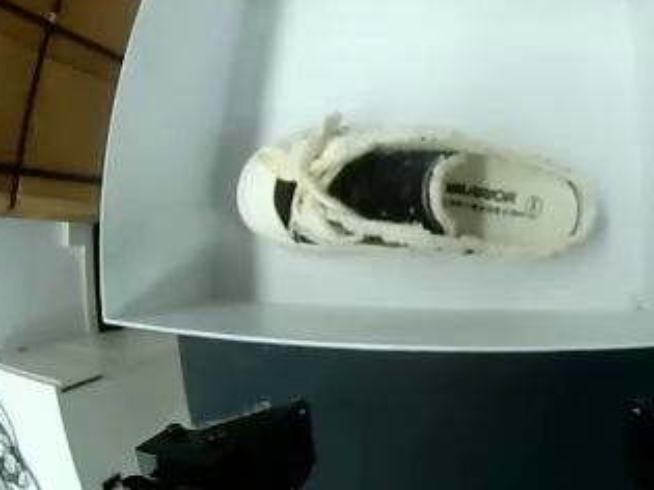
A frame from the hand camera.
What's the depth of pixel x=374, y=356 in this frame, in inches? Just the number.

13.6

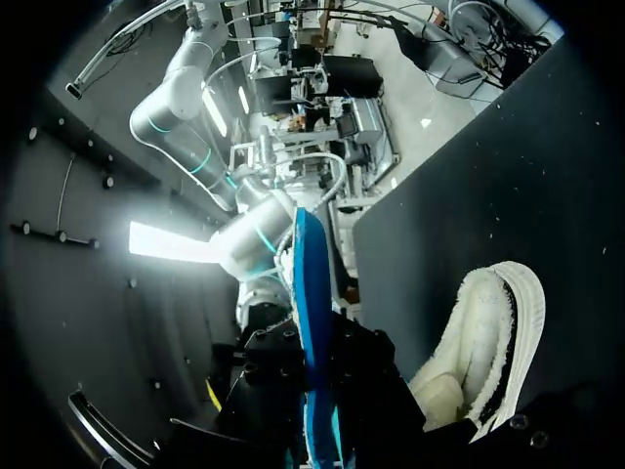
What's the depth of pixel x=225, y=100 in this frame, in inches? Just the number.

180.6

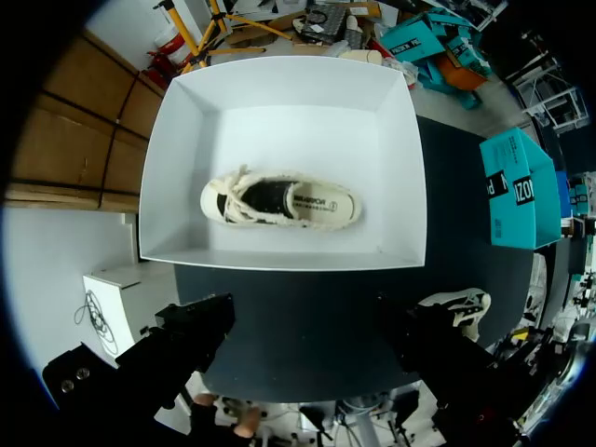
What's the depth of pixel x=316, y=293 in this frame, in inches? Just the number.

13.6

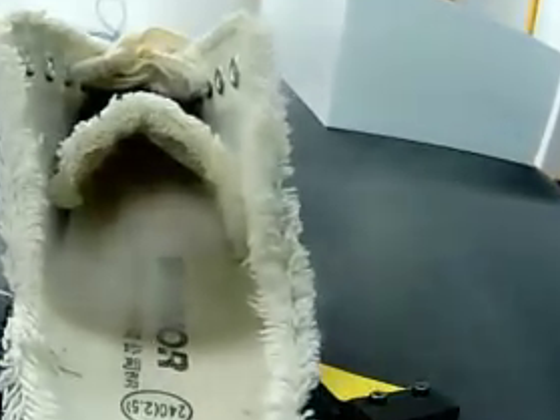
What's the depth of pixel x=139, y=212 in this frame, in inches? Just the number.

5.6

